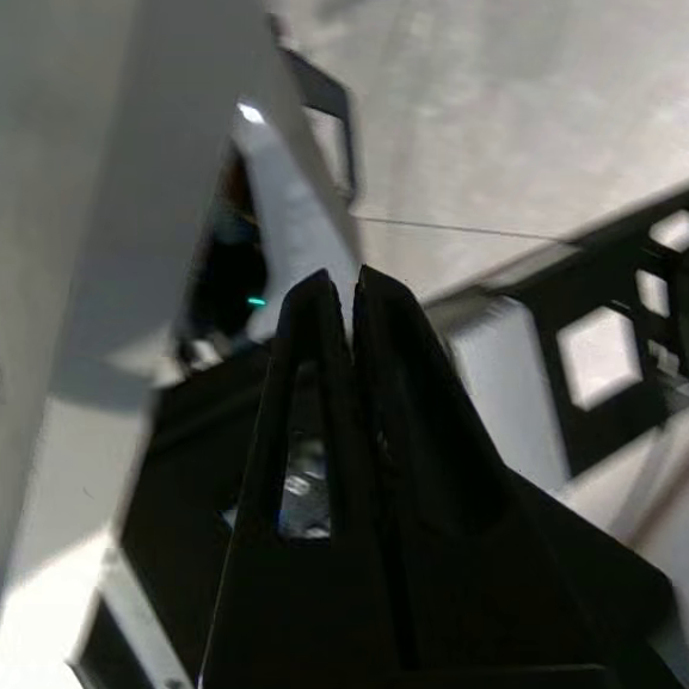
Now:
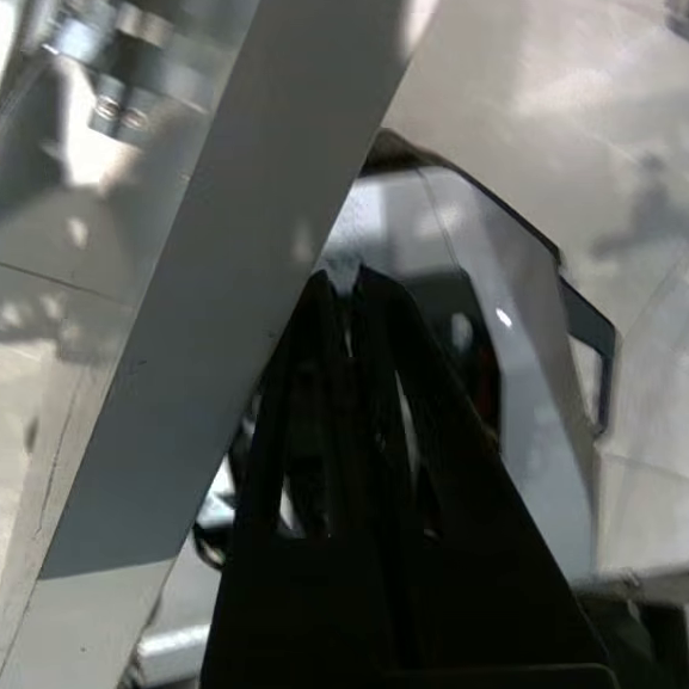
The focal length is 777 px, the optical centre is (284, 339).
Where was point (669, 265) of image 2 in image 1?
[393, 19]
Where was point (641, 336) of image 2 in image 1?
[380, 96]
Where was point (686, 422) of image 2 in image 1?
[433, 173]
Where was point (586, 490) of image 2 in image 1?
[350, 254]
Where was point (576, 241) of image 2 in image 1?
[301, 7]
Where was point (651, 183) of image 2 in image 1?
out of view
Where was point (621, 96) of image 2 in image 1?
out of view
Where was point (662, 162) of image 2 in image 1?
out of view
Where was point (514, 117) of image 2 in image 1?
out of view
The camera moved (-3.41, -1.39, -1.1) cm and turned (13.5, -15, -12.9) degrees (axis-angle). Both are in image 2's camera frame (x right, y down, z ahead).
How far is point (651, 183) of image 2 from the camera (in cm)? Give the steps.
In image 1: out of view, so can't triangulate
Depth ≈ 100.5 cm
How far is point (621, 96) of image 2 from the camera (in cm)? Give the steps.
In image 1: out of view, so can't triangulate
Depth ≈ 93.5 cm
